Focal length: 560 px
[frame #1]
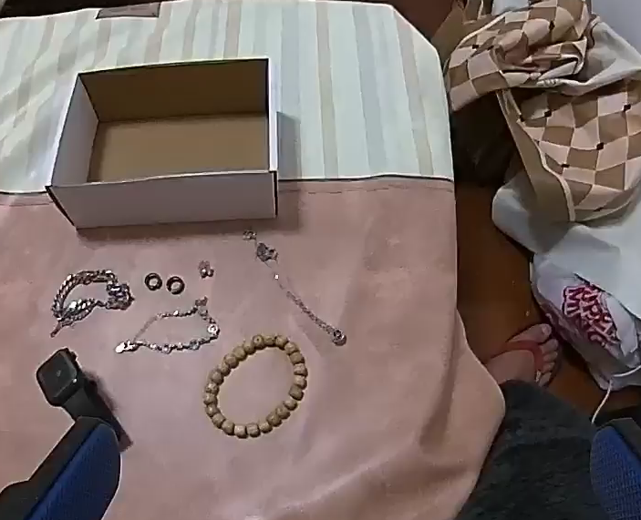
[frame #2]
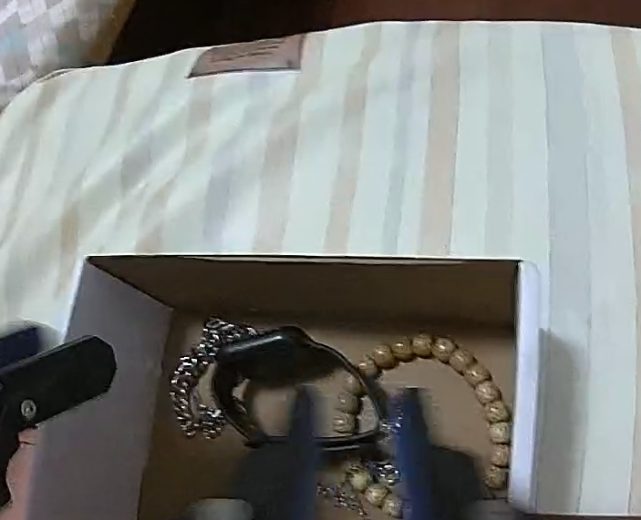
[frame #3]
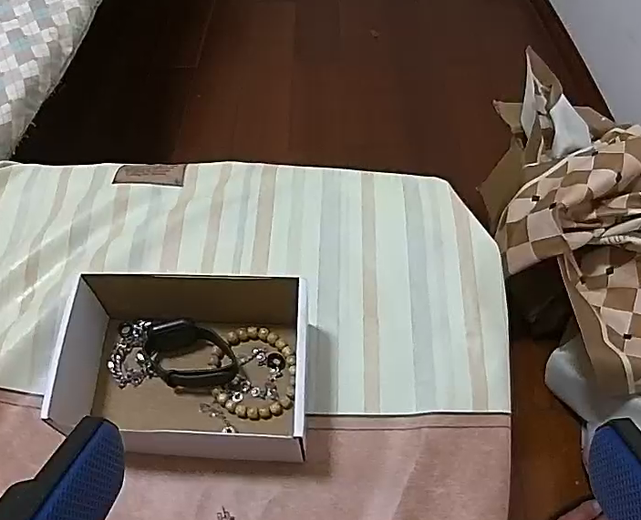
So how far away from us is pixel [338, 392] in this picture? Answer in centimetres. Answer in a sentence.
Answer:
The range from the camera to pixel [338, 392] is 42.7 cm.
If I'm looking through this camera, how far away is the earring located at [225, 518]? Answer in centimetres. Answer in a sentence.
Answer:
By my estimate, the earring located at [225, 518] is 37.0 cm from the camera.
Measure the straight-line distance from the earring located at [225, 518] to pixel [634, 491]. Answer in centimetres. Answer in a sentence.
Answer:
The estimated distance from pixel [634, 491] to the earring located at [225, 518] is 34.3 cm.
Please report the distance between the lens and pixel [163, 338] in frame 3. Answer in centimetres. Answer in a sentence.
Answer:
Along the camera's viewing axis, pixel [163, 338] in frame 3 is 42.5 cm out.
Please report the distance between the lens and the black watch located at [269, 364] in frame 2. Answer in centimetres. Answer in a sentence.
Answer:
The black watch located at [269, 364] in frame 2 appears at a camera distance of 22.9 cm.
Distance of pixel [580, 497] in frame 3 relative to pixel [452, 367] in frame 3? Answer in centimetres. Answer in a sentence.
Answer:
The segment joining pixel [452, 367] in frame 3 and pixel [580, 497] in frame 3 has a length of 52.9 cm.
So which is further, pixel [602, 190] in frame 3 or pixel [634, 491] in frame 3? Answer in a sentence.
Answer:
Of pixel [602, 190] in frame 3 and pixel [634, 491] in frame 3, the one farther from the camera is pixel [602, 190] in frame 3.
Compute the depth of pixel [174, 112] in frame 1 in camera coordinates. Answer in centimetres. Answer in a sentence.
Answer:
Along the camera's viewing axis, pixel [174, 112] in frame 1 is 50.1 cm out.
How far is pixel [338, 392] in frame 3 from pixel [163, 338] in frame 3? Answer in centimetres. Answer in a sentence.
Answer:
A straight line from pixel [338, 392] in frame 3 to pixel [163, 338] in frame 3 would be 14.3 cm long.
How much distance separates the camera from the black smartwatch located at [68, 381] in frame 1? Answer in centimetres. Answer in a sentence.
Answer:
The black smartwatch located at [68, 381] in frame 1 sits 35.4 cm from the camera.
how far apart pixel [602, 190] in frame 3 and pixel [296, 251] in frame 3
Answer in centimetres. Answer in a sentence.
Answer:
distance from pixel [602, 190] in frame 3 to pixel [296, 251] in frame 3 is roughly 48.2 cm
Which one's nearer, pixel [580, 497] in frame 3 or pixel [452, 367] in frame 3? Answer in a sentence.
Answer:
In the depth comparison of pixel [580, 497] in frame 3 and pixel [452, 367] in frame 3, the closer one is pixel [452, 367] in frame 3.
